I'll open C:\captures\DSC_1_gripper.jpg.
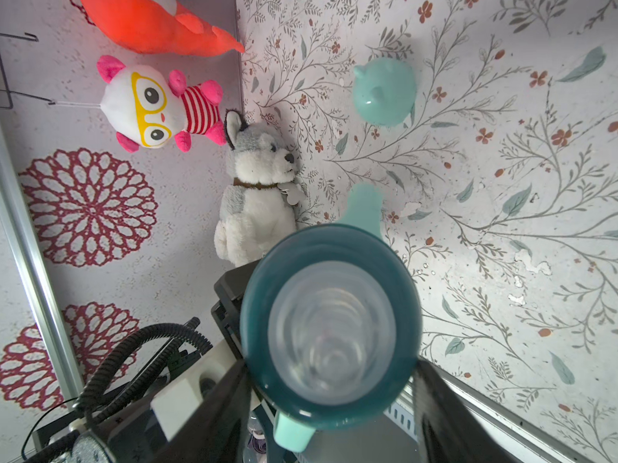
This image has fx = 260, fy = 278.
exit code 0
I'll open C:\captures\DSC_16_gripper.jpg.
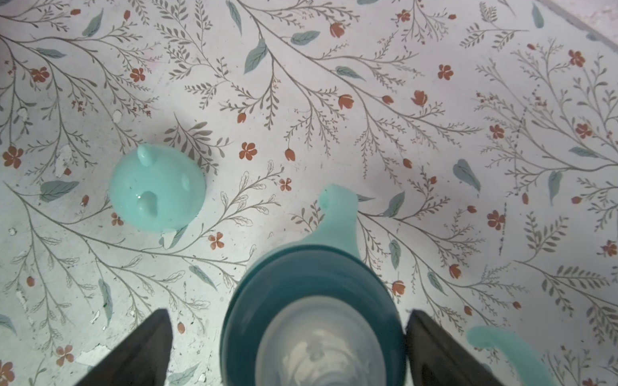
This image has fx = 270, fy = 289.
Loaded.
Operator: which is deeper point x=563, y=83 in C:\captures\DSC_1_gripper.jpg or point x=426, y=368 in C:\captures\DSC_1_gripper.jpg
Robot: I think point x=563, y=83 in C:\captures\DSC_1_gripper.jpg.
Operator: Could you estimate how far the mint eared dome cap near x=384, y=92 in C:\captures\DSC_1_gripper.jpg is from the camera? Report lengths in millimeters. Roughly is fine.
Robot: Maybe 266 millimetres.
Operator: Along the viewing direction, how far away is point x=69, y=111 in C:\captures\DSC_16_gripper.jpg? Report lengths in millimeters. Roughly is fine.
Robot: It's about 229 millimetres away.
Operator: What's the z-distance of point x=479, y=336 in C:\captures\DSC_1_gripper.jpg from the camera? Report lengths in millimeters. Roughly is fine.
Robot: Roughly 283 millimetres from the viewpoint.
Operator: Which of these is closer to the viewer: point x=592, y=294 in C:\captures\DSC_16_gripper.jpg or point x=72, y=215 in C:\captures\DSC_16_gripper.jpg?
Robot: Closer: point x=72, y=215 in C:\captures\DSC_16_gripper.jpg
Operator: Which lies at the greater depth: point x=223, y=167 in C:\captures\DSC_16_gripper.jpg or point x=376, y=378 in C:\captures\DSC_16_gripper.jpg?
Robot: The farther one is point x=223, y=167 in C:\captures\DSC_16_gripper.jpg.
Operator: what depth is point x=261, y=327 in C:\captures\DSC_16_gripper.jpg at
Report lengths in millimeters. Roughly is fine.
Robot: Somewhere near 93 millimetres.
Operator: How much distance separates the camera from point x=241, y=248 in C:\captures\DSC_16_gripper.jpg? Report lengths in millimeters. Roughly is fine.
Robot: 234 millimetres or so.
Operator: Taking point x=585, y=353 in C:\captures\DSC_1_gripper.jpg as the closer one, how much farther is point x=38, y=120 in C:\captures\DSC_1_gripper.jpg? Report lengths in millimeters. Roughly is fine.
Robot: Something like 245 millimetres.
